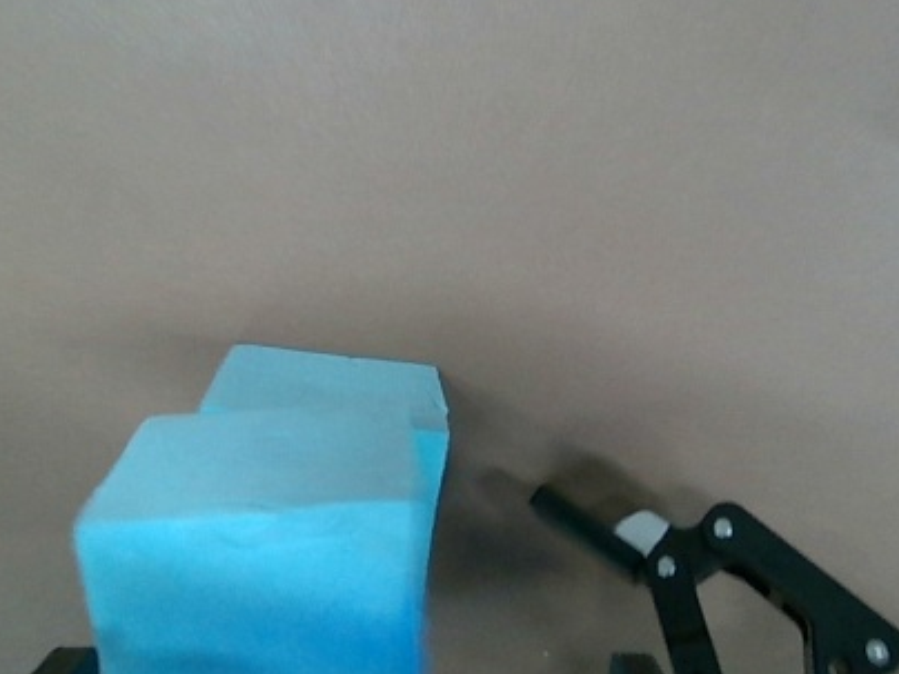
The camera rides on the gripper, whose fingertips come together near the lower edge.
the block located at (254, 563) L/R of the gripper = Left.
